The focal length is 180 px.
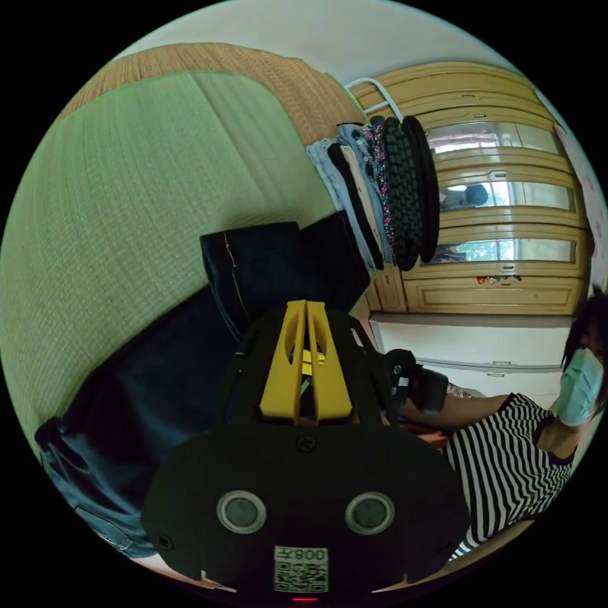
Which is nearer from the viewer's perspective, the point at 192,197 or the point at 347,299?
the point at 192,197

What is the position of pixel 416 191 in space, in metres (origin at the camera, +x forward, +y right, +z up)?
(0.404, 0.331, 0.358)

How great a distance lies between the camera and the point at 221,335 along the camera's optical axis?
0.262 meters

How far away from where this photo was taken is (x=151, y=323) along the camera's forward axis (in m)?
0.192

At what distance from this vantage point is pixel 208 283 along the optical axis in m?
0.253

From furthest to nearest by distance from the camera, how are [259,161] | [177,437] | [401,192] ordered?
[401,192]
[259,161]
[177,437]

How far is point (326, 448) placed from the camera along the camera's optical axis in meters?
0.046

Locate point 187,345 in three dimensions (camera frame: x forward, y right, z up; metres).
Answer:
(0.223, -0.174, -0.050)

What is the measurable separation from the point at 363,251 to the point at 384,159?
1.035ft

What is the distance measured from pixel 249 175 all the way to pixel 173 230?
20.6 cm

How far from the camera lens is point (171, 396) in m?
0.199

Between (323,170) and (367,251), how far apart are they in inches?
12.26

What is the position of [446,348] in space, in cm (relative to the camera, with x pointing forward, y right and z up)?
(220.4, 214.2, -56.9)

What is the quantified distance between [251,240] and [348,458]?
287 mm

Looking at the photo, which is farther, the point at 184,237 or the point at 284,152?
the point at 284,152

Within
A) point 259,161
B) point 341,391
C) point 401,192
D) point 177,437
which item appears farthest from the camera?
point 401,192

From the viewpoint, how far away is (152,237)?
184 millimetres

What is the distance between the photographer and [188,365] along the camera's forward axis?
22.3 centimetres

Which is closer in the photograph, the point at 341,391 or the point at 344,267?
the point at 341,391

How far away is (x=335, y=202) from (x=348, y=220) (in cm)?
7.4

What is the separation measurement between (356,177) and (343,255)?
0.263 metres

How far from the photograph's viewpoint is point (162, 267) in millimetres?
199

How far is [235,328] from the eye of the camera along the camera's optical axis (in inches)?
10.11
